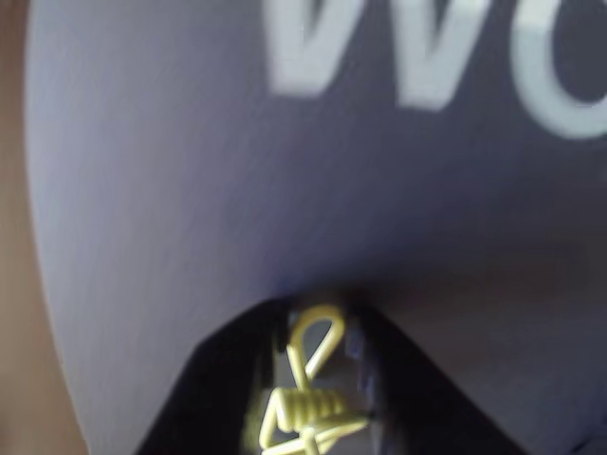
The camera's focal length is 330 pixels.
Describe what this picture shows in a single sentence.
A blurry close-up shows yellow twisted wire near dark gripper fingers, over a dark greyish surface with large white lettering that is partly cut off.
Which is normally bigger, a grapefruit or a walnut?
A grapefruit
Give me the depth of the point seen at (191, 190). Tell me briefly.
9.4 centimetres or so.
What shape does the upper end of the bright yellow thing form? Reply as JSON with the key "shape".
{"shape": "loop"}
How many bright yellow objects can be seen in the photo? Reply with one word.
One
